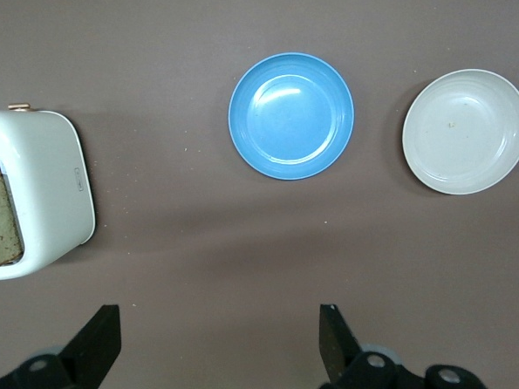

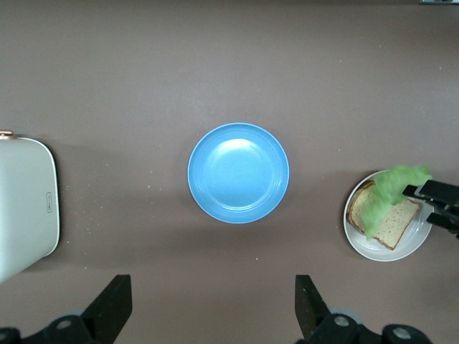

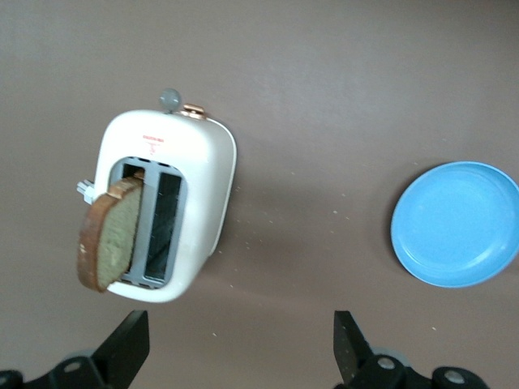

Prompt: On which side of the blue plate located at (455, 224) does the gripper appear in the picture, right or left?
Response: Left.

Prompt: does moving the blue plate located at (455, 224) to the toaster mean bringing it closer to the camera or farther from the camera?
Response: Closer.

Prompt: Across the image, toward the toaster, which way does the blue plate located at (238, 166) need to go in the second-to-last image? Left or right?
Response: Left.

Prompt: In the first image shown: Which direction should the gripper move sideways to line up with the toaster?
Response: Left.

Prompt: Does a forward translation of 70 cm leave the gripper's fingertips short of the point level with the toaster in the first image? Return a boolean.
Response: False

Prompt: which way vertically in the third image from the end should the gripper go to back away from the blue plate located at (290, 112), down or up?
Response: Down.

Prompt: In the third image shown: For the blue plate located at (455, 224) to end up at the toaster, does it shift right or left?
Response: Left.

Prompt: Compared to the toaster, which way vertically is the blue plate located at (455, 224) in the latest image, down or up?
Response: Down.

